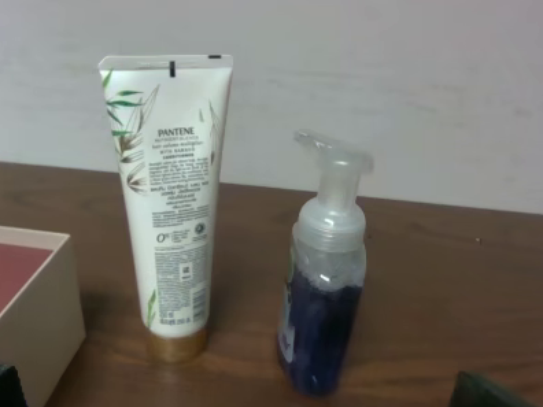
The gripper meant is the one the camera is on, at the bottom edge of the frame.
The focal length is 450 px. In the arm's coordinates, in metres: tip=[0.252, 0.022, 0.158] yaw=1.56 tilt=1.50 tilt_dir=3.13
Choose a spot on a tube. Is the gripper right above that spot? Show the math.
Tube: at (167, 91)
Spot straight below the gripper: below the picture
Gap right in the picture ≈ -0.033 m
Gap up in the picture ≈ 0.181 m
Picture right, in the arm's axes = (cos(yaw), sin(yaw)) = (cos(1.56), sin(1.56)) = (0.011, 1.000)
Picture up, in the arm's axes = (-sin(yaw), cos(yaw)) = (-1.000, 0.011)
Move = gap right × picture right + gap up × picture up = -0.033 × (0.011, 1.000) + 0.181 × (-1.000, 0.011) = (-0.181, -0.031) m
Goal = tip + move = (0.252, 0.022) + (-0.181, -0.031) = (0.071, -0.009) m
Distance to move = √((-0.181)² + (-0.031)²) = 0.184 m
Lined up (within 0.02 m)? 0.184 ≥ 0.02, so no
